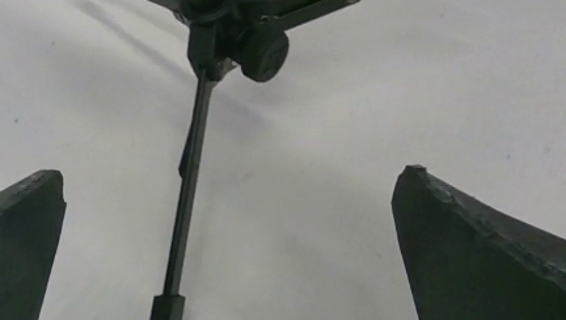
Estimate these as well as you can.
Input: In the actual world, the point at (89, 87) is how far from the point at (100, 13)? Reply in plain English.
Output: Approximately 5.6 centimeters.
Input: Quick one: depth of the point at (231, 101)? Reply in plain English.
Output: The camera is 28.3 centimeters from the point at (231, 101).
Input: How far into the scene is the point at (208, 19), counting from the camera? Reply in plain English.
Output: About 19.7 centimeters from the camera.
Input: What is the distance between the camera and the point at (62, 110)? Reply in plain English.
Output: Estimated at 28.0 centimeters.
